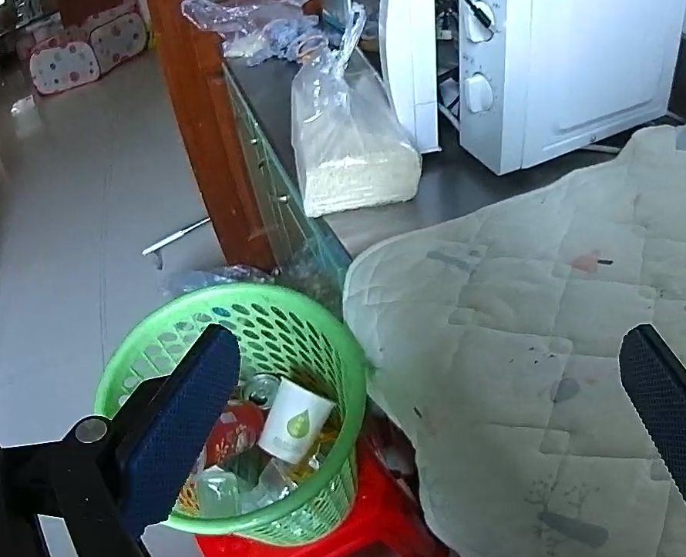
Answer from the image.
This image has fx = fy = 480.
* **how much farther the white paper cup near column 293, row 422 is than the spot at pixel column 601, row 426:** 0.22 metres.
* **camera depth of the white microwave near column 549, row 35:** 0.36 metres.
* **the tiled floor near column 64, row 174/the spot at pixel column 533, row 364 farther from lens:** The tiled floor near column 64, row 174.
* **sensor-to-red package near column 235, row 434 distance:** 0.48 metres.
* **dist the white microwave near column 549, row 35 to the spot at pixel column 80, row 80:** 3.94 metres.
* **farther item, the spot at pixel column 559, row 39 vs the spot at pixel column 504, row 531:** The spot at pixel column 559, row 39.
